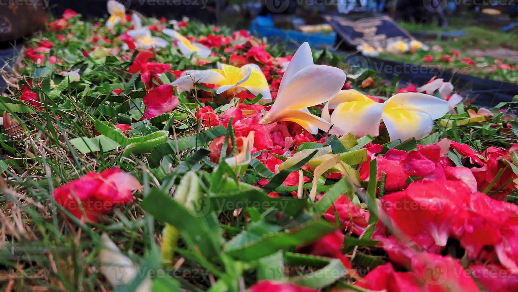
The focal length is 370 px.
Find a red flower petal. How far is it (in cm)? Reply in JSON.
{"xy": [427, 208], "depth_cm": 15.8}
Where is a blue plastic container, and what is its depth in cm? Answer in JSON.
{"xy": [289, 35], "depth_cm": 100.4}
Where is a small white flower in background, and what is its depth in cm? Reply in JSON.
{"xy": [228, 79], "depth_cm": 27.4}
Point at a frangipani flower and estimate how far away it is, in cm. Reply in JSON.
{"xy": [391, 111], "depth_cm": 22.8}
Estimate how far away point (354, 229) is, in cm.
17.3
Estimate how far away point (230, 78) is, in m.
0.275
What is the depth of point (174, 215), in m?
0.136
